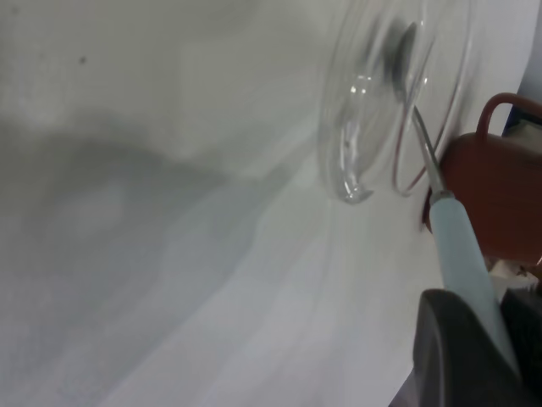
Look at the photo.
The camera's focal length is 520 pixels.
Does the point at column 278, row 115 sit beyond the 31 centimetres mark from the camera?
No
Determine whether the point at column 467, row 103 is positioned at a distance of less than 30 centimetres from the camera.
No
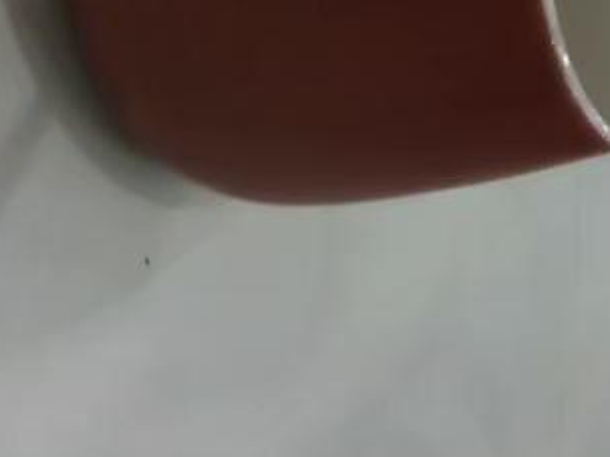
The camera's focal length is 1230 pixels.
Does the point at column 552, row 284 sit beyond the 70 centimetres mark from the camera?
No
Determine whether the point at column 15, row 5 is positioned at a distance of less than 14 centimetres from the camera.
No
